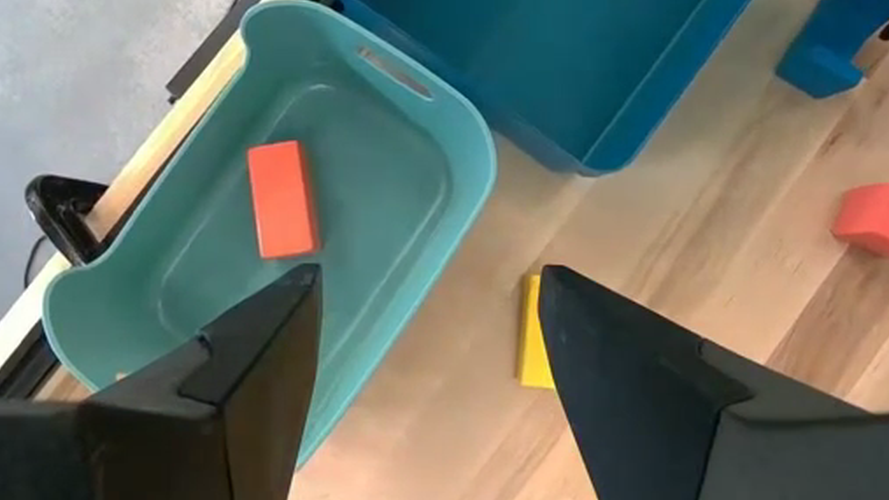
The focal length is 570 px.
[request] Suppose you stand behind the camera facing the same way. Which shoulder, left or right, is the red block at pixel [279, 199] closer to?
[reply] left
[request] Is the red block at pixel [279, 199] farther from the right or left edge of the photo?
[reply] right
